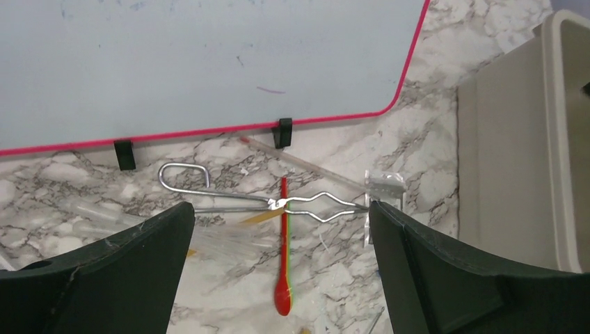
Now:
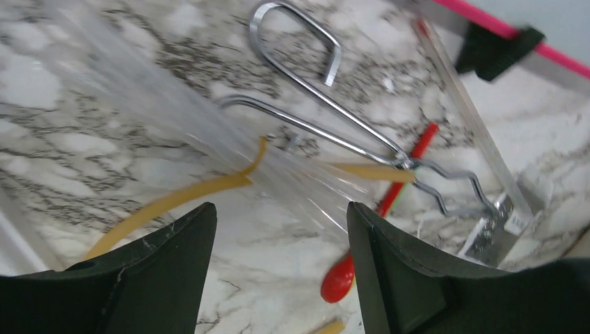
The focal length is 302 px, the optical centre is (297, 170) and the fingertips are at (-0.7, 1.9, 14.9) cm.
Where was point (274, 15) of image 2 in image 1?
[168, 170]
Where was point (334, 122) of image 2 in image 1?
[224, 202]
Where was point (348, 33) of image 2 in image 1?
[209, 160]
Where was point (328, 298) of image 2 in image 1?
[283, 313]
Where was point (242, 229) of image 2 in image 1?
[200, 285]
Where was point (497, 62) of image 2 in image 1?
[283, 137]
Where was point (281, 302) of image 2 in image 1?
[253, 329]
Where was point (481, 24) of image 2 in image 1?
[264, 127]
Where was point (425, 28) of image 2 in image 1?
[246, 140]
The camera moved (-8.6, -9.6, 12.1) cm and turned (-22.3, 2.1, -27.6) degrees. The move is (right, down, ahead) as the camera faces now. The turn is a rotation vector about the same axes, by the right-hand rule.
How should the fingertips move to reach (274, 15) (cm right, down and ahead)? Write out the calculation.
Match in image 1: (168, 170)
Lens distortion: small
Corrected for the turn = (168, 170) rotated by (22.3, -2.1, 27.6) degrees = (185, -25)
Parallax in x = 185 - 274 = -89 px
Pixels from centre = 185 - 297 = -112 px
Depth = (focal length * move right - pixels from centre * move ahead) / parallax = (302 * (-8.6) - (-112) * 12.1) / (-89) = (-2597.2 - (-1355.2)) / (-89) = -1242 / (-89) = 14.0 cm
Right of the camera = (x - centre x) * depth / focal length = (274 - 297) * 14.0 / 302 = -1.1 cm
Down from the camera = (y - centre y) * depth / focal length = (15 - 170) * 14.0 / 302 = -7.2 cm
From the fingertips = (right, down, depth) - fingertips = (-1.1, -7.2, 14.0) - (-0.7, 1.9, 14.9) = (-0.4, -9.1, -0.9) cm
If I closed now, would that point be between the fingertips? no
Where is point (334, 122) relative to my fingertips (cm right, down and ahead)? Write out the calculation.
Match in image 1: (224, 202)
Lens distortion: small
Corrected for the turn = (224, 202) rotated by (22.3, -2.1, 27.6) degrees = (230, 42)
Parallax in x = 230 - 334 = -104 px
Pixels from centre = 230 - 297 = -67 px
Depth = (focal length * move right - pixels from centre * move ahead) / parallax = (302 * (-8.6) - (-67) * 12.1) / (-104) = (-2597.2 - (-810.7)) / (-104) = -1786.5 / (-104) = 17.2 cm
Right of the camera = (x - centre x) * depth / focal length = (334 - 297) * 17.2 / 302 = 2.1 cm
Down from the camera = (y - centre y) * depth / focal length = (122 - 170) * 17.2 / 302 = -2.7 cm
From the fingertips = (right, down, depth) - fingertips = (2.1, -2.7, 17.2) - (-0.7, 1.9, 14.9) = (2.8, -4.6, 2.3) cm
If I closed now, would that point be between the fingertips? no
